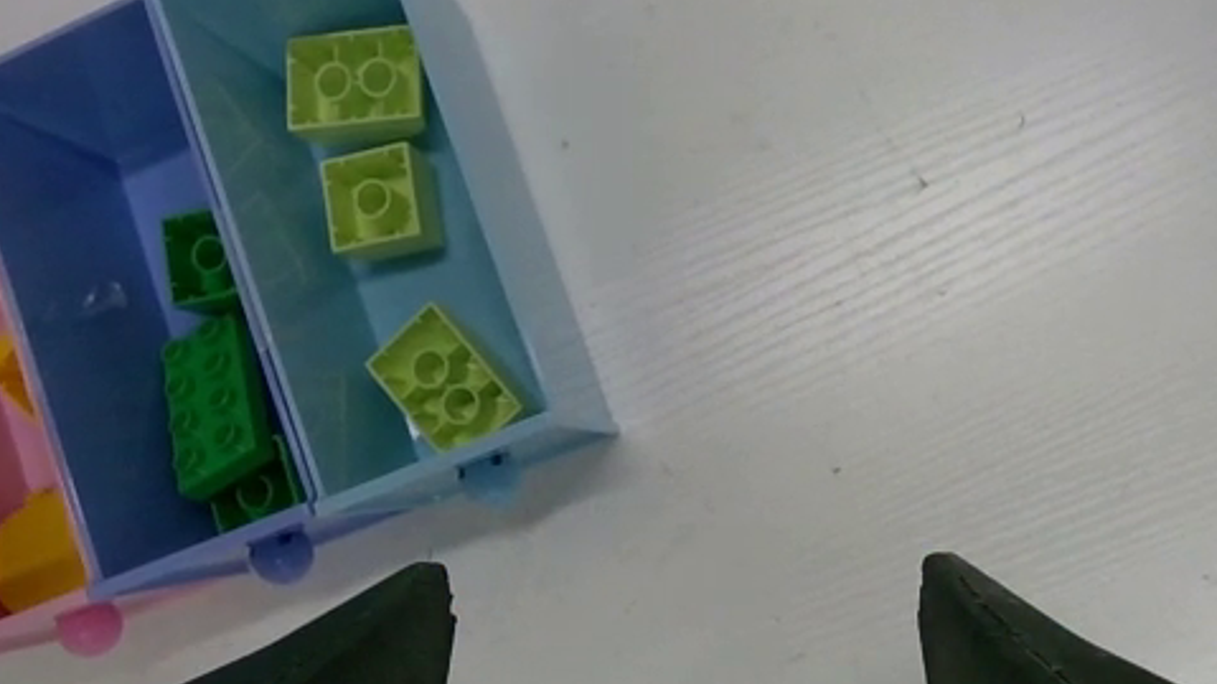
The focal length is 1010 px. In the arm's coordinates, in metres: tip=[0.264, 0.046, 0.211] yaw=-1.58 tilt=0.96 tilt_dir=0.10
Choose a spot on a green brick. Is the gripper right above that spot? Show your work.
Green brick: at (428, 367)
Spot straight below the gripper: (796, 552)
Offset right in the image ≈ -0.119 m
Offset up in the image ≈ 0.062 m
Image right, in the arm's axes = (cos(yaw), sin(yaw)) = (cos(-1.58), sin(-1.58)) = (-0.009, -1.000)
Image up, in the arm's axes = (-sin(yaw), cos(yaw)) = (1.000, -0.009)
Move = offset right × image right + offset up × image up = -0.119 × (-0.009, -1.000) + 0.062 × (1.000, -0.009) = (0.063, 0.118) m
Target = tip + move = (0.264, 0.046) + (0.063, 0.118) = (0.327, 0.164) m
Length of the move = √(0.063² + 0.118²) = 0.134 m
Lined up (within 0.02 m)? 0.134 ≥ 0.02, so no
